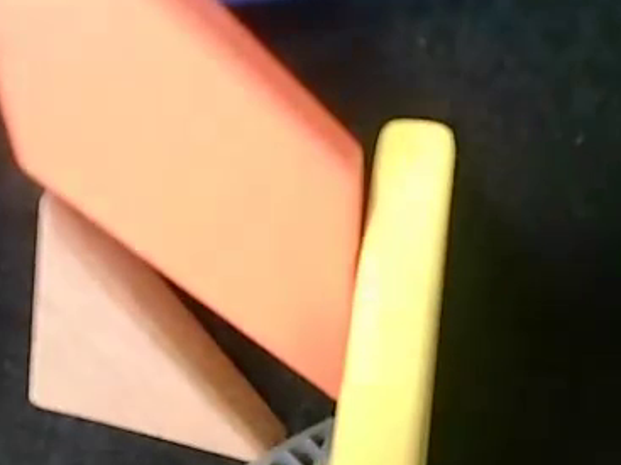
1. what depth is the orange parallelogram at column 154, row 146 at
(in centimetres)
approx. 7.9 cm
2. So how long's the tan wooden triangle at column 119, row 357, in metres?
approx. 0.037 m
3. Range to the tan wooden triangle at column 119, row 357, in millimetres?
approx. 102 mm
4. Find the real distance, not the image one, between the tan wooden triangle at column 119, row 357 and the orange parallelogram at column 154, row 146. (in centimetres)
approx. 3.5 cm
